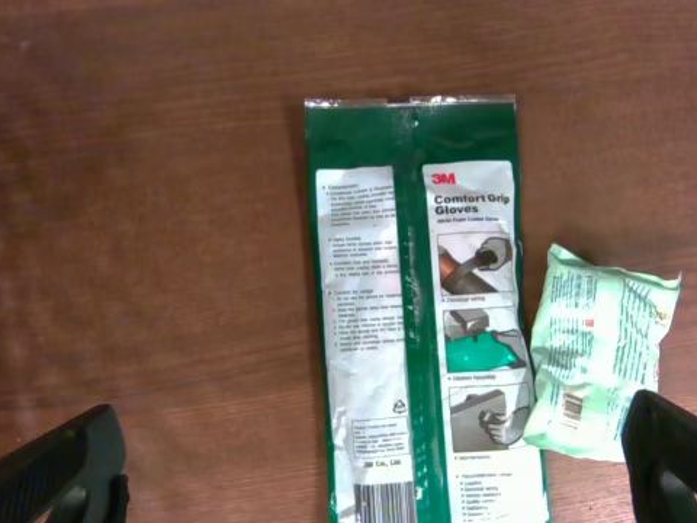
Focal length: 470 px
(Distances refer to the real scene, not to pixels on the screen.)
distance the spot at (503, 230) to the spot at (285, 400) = 177 millimetres
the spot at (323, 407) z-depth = 303 millimetres
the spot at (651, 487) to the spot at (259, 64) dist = 324 millimetres
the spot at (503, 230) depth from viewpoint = 298 millimetres
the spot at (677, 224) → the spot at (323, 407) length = 270 millimetres
